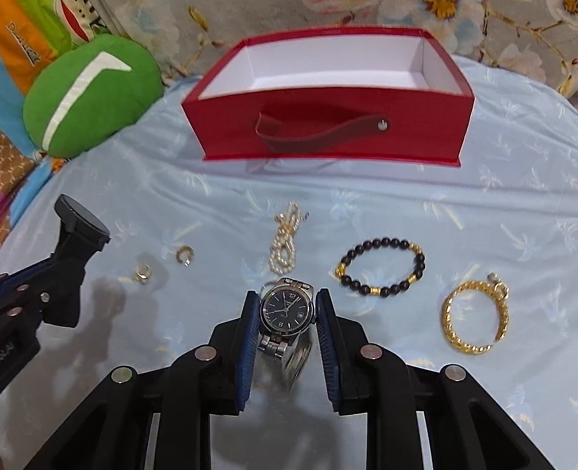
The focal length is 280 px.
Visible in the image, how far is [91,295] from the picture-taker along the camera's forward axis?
0.24m

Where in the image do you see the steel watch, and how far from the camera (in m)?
[285,312], 0.117 m

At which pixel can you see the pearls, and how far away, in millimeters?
(284, 239), 241 millimeters

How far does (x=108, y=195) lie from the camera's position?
1.146 feet

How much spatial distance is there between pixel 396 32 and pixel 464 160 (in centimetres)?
25.7

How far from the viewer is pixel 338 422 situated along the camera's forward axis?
147 millimetres

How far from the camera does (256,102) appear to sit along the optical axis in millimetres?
272

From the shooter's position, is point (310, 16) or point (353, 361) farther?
point (310, 16)

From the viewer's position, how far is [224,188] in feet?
1.00

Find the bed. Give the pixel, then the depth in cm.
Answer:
(511, 207), 23.0 cm

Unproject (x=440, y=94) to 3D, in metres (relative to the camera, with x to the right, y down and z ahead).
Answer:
(0.145, -0.134, 0.214)

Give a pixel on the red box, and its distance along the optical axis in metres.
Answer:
(331, 139), 0.270 metres

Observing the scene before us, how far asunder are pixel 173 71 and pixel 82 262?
625 millimetres

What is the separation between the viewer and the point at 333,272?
22.2 centimetres

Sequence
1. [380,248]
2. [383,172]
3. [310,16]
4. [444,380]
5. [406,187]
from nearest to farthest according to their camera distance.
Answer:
[444,380]
[380,248]
[406,187]
[383,172]
[310,16]

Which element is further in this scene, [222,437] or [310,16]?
[310,16]

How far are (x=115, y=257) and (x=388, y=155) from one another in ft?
1.08

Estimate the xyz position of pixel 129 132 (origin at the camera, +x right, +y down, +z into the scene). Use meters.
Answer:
(-0.330, -0.210, 0.485)

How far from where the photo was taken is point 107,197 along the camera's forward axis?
347 mm

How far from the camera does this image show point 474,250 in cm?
20.9
